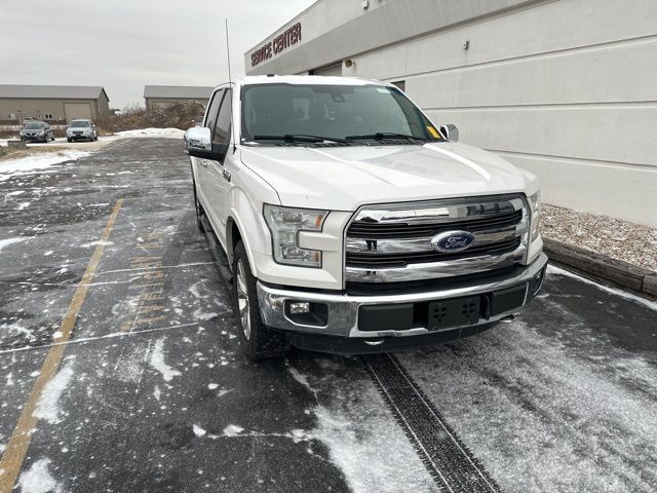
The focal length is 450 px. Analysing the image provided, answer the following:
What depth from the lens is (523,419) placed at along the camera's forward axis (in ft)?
8.77

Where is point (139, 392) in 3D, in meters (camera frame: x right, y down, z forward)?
(-1.23, 0.95, 2.93)

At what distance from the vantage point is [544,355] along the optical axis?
11.1 ft

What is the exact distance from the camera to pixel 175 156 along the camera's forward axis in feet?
67.7

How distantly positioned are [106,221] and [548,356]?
22.9ft

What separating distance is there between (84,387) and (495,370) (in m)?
2.79

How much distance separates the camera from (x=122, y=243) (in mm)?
6277

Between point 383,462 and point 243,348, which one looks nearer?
point 383,462

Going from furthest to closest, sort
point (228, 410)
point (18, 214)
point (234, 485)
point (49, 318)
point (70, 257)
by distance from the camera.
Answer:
point (18, 214), point (70, 257), point (49, 318), point (228, 410), point (234, 485)

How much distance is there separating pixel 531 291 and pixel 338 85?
8.52 ft

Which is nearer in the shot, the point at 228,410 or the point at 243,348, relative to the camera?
the point at 228,410

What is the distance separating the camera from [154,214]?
820 centimetres

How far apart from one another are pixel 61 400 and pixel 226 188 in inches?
71.9

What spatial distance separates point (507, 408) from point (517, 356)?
2.26 feet

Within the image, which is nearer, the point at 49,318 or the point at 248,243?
the point at 248,243

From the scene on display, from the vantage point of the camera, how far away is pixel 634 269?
460 cm

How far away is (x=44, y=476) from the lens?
2250mm

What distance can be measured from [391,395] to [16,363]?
8.83ft

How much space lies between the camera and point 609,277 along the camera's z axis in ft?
15.8

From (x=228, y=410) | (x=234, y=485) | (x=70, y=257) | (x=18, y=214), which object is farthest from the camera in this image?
(x=18, y=214)

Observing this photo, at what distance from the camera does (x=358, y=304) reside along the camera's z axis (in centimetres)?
245

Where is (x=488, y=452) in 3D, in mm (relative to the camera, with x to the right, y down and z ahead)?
(851, 1098, 2414)

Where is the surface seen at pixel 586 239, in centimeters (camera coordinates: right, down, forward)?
(331, -9, 580)
